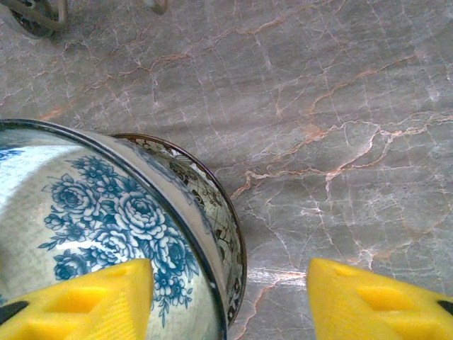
1. Direction in the image for moving the dish rack at (32, 18) to the round blue-and-white rose-patterned ceramic bowl at (90, 203)? Answer up or down.
down
2. Would the dish rack at (32, 18) require a move to the left to line up with the stationary gripper?
no
3. So, is the round blue-and-white rose-patterned ceramic bowl at (90, 203) currently left of my fingers?
yes
